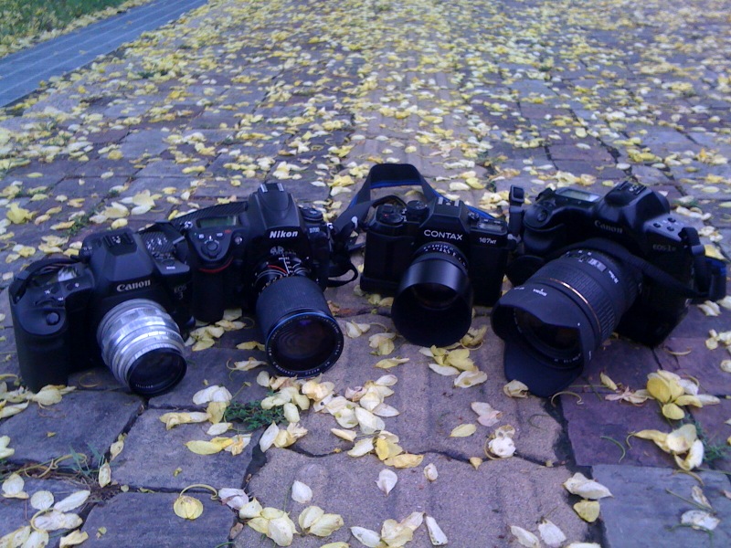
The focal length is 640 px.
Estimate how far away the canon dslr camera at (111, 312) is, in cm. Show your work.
Edge pixels: (10, 312), (189, 312)
True size ~ 14.6 cm
Apparent size = 189 - 10 = 179 px
Distance = focal length * true size / apparent size = 640 * 14.6 / 179 = 52.2 cm
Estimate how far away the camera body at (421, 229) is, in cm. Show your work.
Edge pixels: (364, 252), (506, 252)
True size ~ 14.2 cm
Apparent size = 506 - 364 = 142 px
Distance = focal length * true size / apparent size = 640 * 14.2 / 142 = 64.0 cm
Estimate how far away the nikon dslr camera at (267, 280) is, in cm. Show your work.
Edge pixels: (275, 183), (276, 371)
True size ~ 17.4 cm
Apparent size = sqrt((276 - 275)**2 + (371 - 183)**2) = 188 px
Distance = focal length * true size / apparent size = 640 * 17.4 / 188 = 59.2 cm
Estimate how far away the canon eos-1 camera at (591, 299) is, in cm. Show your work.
Edge pixels: (501, 296), (725, 294)
True size ~ 19.8 cm
Apparent size = sqrt((725 - 501)**2 + (296 - 294)**2) = 224 px
Distance = focal length * true size / apparent size = 640 * 19.8 / 224 = 56.6 cm
